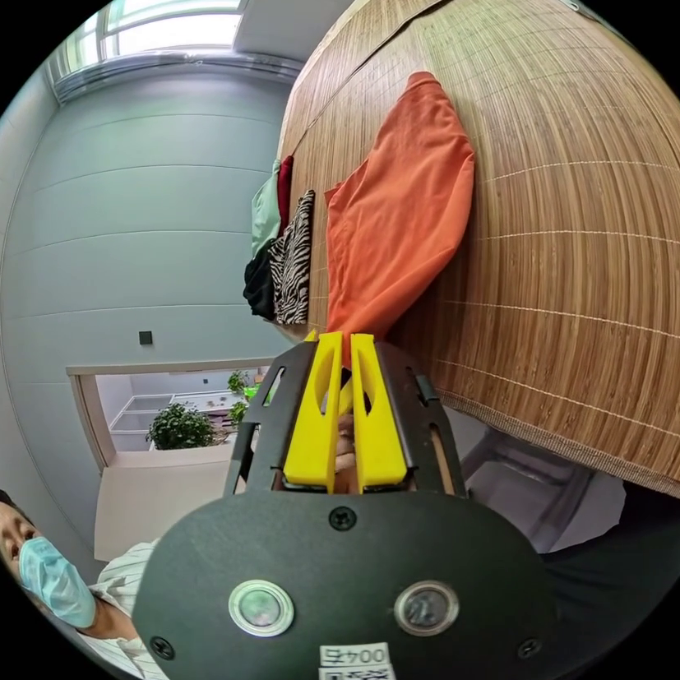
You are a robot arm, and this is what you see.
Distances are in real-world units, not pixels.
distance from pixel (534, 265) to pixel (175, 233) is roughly one hundred eighty-four centimetres
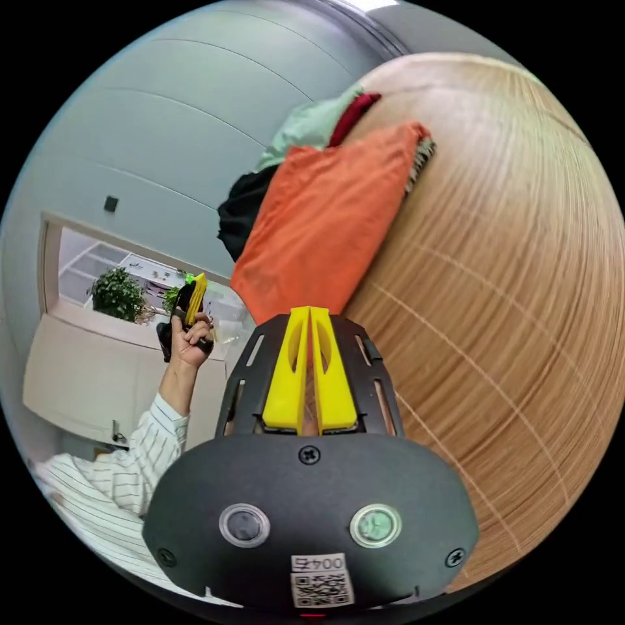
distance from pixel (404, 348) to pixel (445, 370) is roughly four centimetres
